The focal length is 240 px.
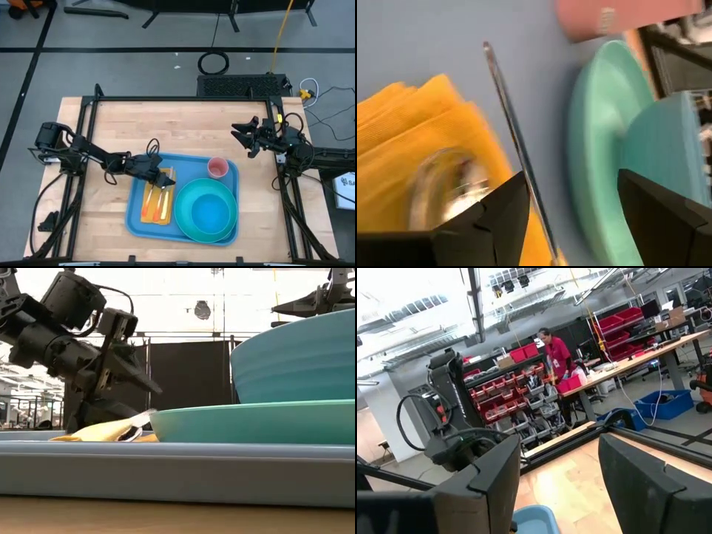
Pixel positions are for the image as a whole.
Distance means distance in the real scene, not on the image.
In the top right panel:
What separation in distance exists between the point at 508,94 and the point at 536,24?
75mm

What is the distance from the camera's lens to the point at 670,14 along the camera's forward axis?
0.187 m

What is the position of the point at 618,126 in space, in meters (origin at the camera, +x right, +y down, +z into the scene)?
(0.105, -0.008, 0.294)

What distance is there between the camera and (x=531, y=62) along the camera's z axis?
0.185 m

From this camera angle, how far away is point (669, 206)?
0.217 ft

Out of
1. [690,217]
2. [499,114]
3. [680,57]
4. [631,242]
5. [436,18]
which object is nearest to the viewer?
[690,217]

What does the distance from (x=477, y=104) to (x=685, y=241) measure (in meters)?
0.117

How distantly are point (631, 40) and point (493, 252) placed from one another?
0.465 meters

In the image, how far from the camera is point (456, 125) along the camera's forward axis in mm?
113

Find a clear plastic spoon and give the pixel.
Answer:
(448, 177)

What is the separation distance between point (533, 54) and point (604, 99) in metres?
0.121

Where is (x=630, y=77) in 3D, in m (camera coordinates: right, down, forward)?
(0.129, -0.074, 0.315)

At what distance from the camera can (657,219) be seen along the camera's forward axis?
0.231ft

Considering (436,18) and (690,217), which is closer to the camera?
(690,217)

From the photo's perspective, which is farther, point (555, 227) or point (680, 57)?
point (680, 57)

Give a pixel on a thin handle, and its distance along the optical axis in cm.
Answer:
[518, 141], 16.1 cm

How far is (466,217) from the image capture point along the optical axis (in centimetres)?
6.5

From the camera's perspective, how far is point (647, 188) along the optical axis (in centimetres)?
7.9

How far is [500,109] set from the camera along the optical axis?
0.153 metres
